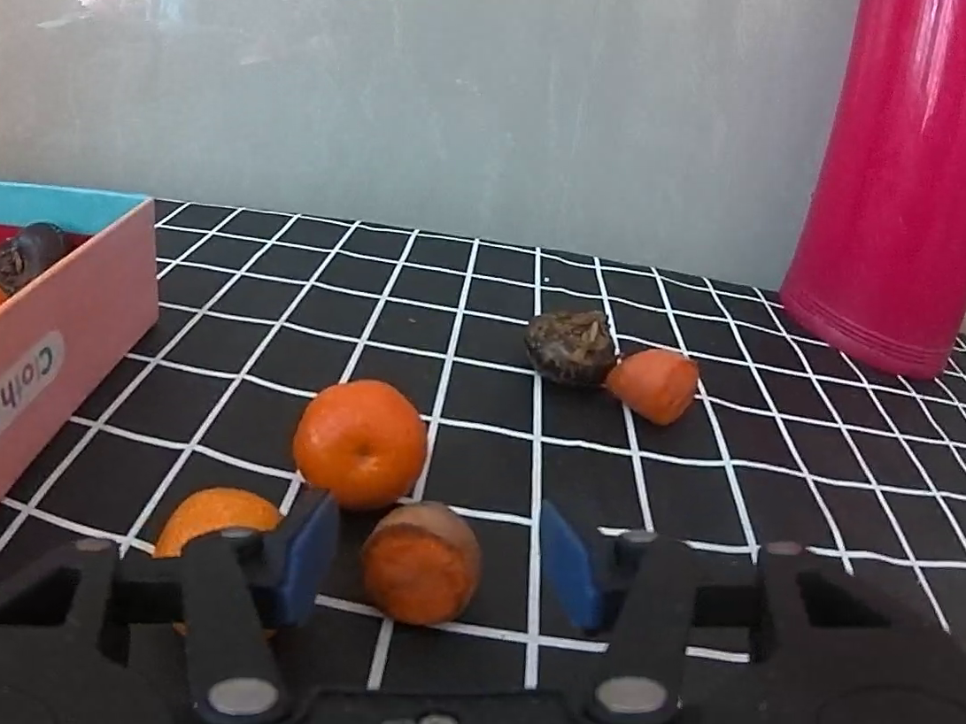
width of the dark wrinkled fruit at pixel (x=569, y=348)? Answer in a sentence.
The real width of the dark wrinkled fruit at pixel (x=569, y=348) is roughly 3.9 cm.
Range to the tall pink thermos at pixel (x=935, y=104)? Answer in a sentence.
The tall pink thermos at pixel (x=935, y=104) is at a depth of 28.4 cm.
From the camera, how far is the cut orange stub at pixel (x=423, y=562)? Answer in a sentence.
The camera is separated from the cut orange stub at pixel (x=423, y=562) by 15.7 cm.
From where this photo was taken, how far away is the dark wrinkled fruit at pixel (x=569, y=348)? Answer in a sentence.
The distance from the camera to the dark wrinkled fruit at pixel (x=569, y=348) is 27.4 cm.
